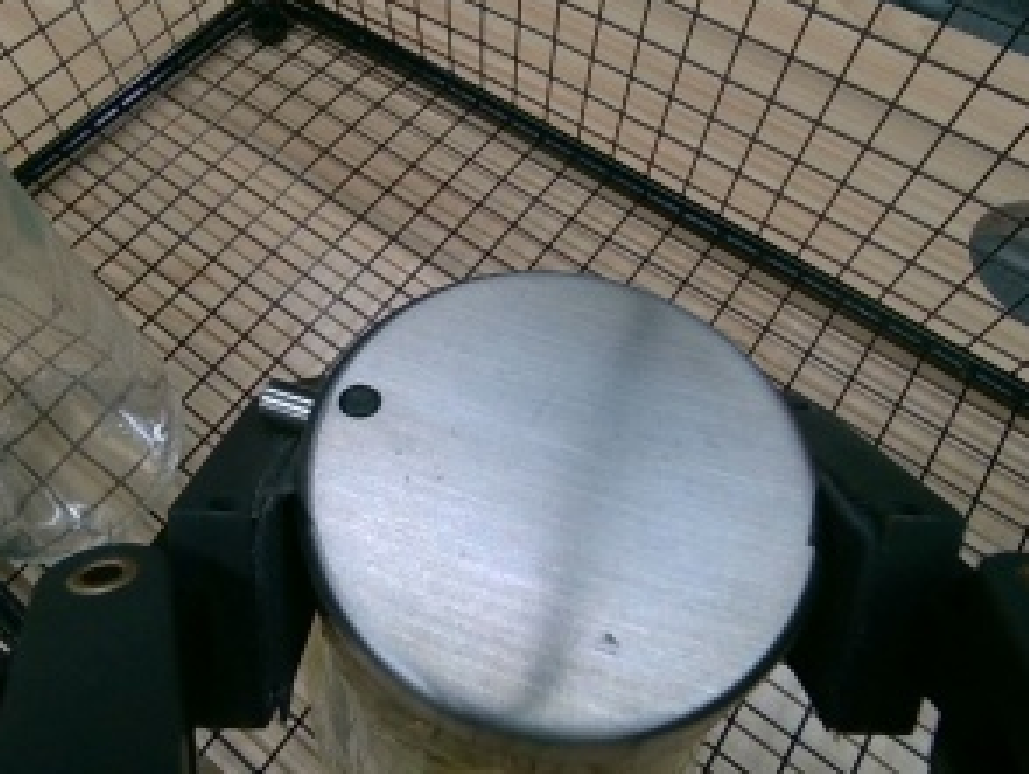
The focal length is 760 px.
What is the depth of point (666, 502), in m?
0.070
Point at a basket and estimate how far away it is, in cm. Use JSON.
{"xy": [418, 106], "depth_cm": 25.6}
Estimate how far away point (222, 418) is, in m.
0.205
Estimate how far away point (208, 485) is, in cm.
7.1
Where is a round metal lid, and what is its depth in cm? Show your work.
Position in the image: (558, 488)
Edges: (309, 507), (810, 507)
Apparent size = 810 - 309 = 501 px
True size ≈ 4.6 cm
Distance from the camera = focal length * true size / apparent size = 760 * 4.6 / 501 = 7.0 cm
